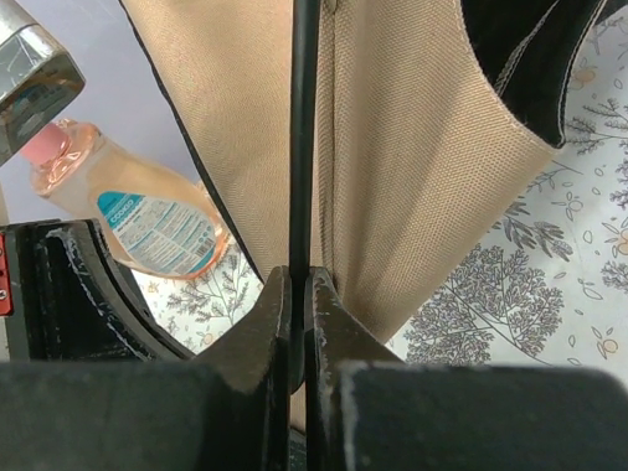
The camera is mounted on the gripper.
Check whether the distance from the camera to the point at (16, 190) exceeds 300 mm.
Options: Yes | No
Yes
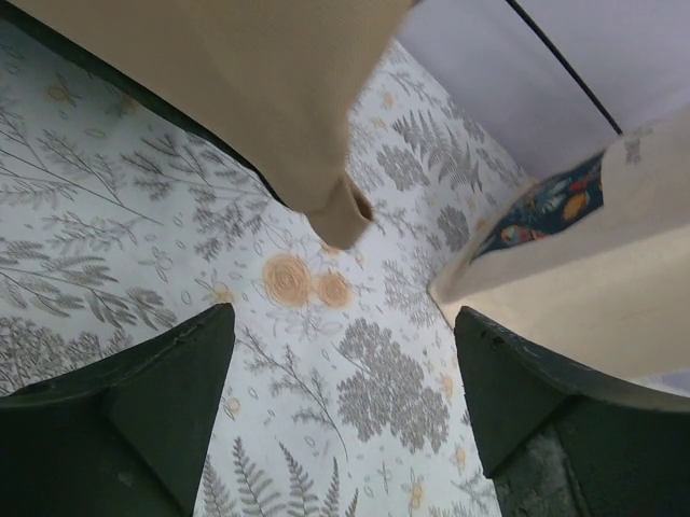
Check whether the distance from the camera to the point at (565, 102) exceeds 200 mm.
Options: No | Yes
Yes
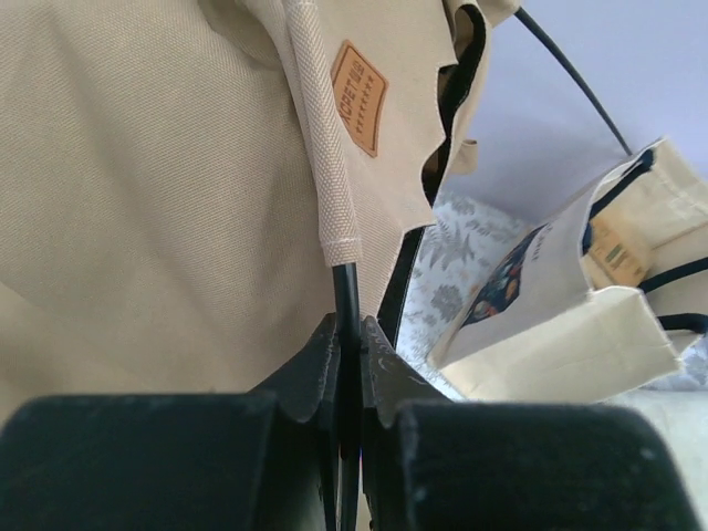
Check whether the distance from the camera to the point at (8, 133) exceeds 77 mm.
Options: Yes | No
Yes
